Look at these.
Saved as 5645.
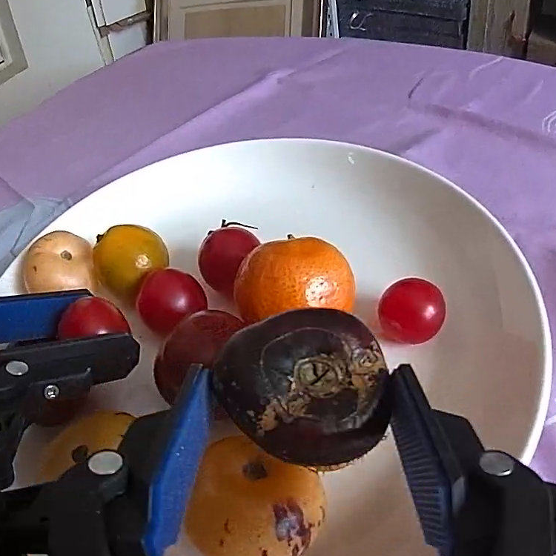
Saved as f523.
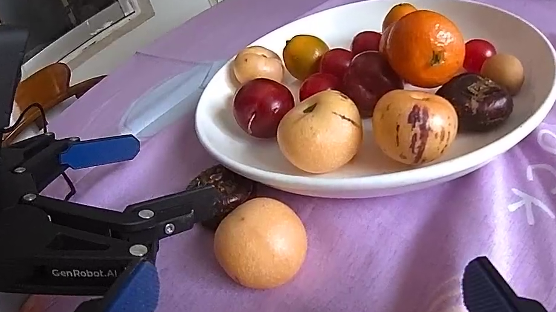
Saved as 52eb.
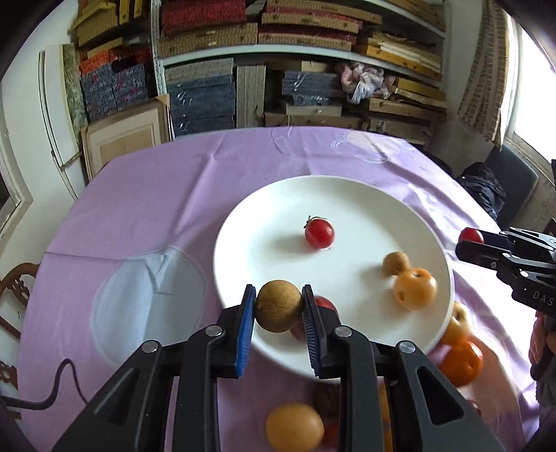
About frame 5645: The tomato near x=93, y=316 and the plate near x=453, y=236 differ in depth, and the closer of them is the tomato.
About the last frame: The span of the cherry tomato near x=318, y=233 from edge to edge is 34mm.
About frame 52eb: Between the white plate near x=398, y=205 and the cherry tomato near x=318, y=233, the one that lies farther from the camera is the white plate.
